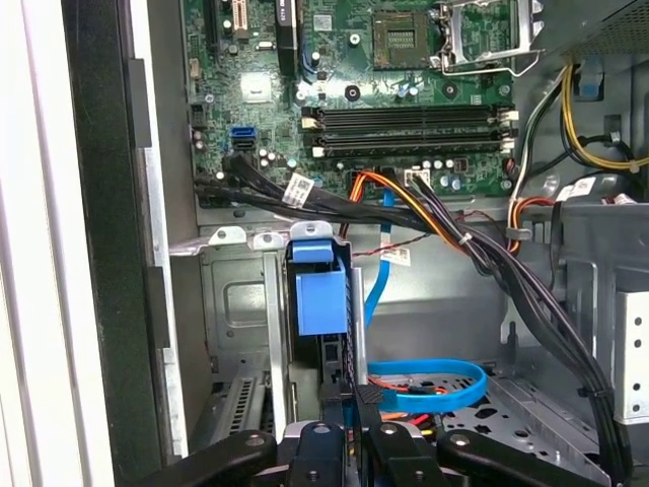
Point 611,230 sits twenty-two centimetres from the camera.
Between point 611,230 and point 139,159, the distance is twenty-four centimetres.
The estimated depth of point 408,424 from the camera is twelve centimetres.
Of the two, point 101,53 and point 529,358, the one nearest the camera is point 101,53.
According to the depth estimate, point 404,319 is thirty-four centimetres from the camera.
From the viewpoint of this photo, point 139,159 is fifteen centimetres away.
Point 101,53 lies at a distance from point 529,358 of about thirty-four centimetres.
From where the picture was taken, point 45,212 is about thirty-one centimetres away.
